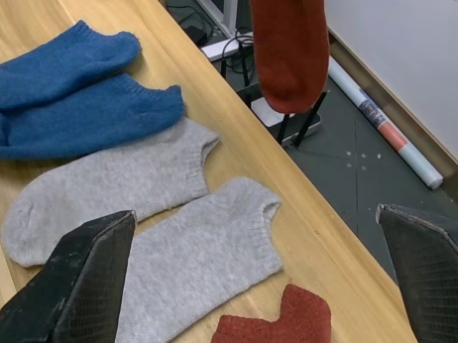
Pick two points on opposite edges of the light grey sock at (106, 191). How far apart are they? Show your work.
Physical size ≈ 18.1 cm
Opposite edges: (1, 236), (212, 147)
Size in the image = √((212 − 1)² + (236 − 147)²) = 229 px
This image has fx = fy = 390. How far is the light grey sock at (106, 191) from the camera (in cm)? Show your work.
Distance = focal length × physical size ÷ size in the image = 390 × 18.1 ÷ 229 = 30.8 cm
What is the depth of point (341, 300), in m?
0.269
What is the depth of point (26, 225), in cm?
29.0
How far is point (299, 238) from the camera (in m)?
0.296
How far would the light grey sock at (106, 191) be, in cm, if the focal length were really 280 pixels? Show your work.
Distance = focal length × physical size ÷ size in the image = 280 × 18.1 ÷ 229 = 22.1 cm
